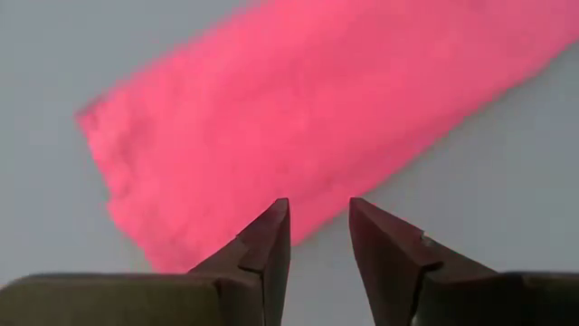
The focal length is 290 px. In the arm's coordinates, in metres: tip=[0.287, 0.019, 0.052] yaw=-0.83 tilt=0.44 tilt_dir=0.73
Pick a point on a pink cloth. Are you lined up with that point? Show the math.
Pink cloth: at (290, 107)
Spot straight below the gripper: (309, 208)
Gap right in the picture: about -0.012 m
Gap up in the picture: about 0.060 m
Picture right, in the arm's axes = (cos(yaw), sin(yaw)) = (cos(-0.83), sin(-0.83)) = (0.675, -0.738)
Picture up, in the arm's axes = (-sin(yaw), cos(yaw)) = (0.738, 0.675)
Move = gap right * picture right + gap up * picture up = -0.012 * (0.675, -0.738) + 0.060 * (0.738, 0.675) = (0.036, 0.049) m
Goal = tip + move = (0.287, 0.019) + (0.036, 0.049) = (0.323, 0.068) m
Distance to move = sqrt(0.036^2 + 0.049^2) = 0.061 m
Lined up (within 0.02 m)? 0.061 >= 0.02, so no
